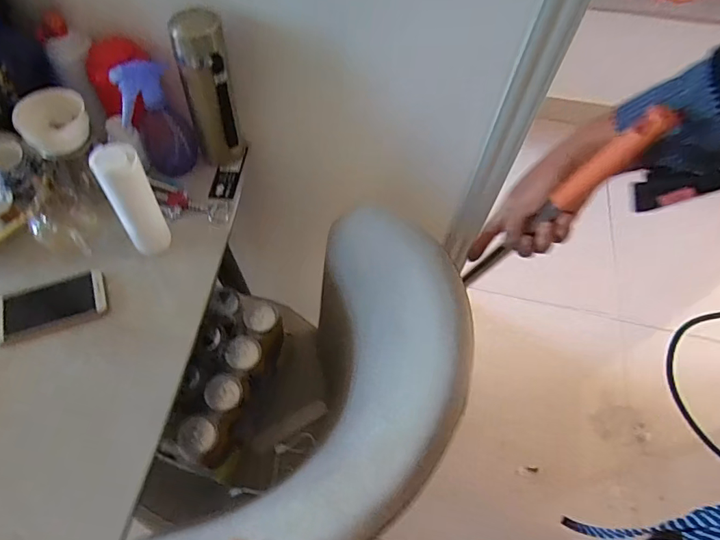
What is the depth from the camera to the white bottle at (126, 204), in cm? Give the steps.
Edges: (105, 144), (163, 252)
Real size parallel to the image plane: about 15.9 cm
Size in pixels = sqrt((163 - 105)^2 + (252 - 144)^2) = 123 px
Focal length: about 450 px
Distance = focal length * real size / size in pixels = 450 * 15.9 / 123 = 58.2 cm
